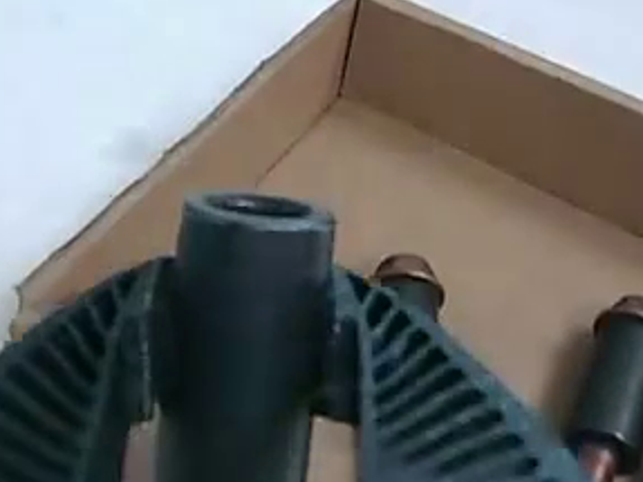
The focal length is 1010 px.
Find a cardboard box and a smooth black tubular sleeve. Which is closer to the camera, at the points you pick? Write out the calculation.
Cardboard box: at (552, 193), depth ~ 30.0 cm
Smooth black tubular sleeve: at (243, 310), depth ~ 11.9 cm
Comparison: 11.9 < 30.0
Answer: smooth black tubular sleeve
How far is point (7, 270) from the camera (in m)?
0.29
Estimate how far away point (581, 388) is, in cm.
23.8
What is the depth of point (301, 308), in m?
0.12
